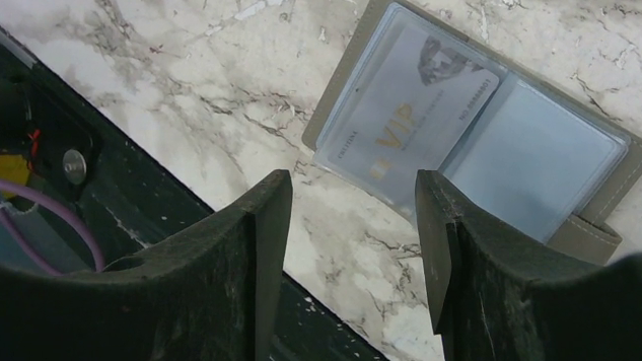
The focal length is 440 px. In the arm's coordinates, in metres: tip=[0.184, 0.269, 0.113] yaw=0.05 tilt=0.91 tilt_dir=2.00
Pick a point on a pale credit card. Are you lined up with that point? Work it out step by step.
Pale credit card: pixel (426, 93)
Going straight down, the gripper lands at: (432, 151)
Offset right in the picture: about -0.001 m
Offset up in the picture: about 0.030 m
Picture right, in the arm's axes = (cos(yaw), sin(yaw)) = (cos(0.05), sin(0.05)) = (0.999, 0.050)
Picture up, in the arm's axes = (-sin(yaw), cos(yaw)) = (-0.050, 0.999)
Move = offset right * picture right + offset up * picture up = -0.001 * (0.999, 0.050) + 0.030 * (-0.050, 0.999) = (-0.002, 0.030) m
Goal = tip + move = (0.184, 0.269) + (-0.002, 0.030) = (0.182, 0.299) m
Length of the move = sqrt((-0.002)^2 + 0.030^2) = 0.030 m
Lined up (within 0.02 m)? 0.030 >= 0.02, so no
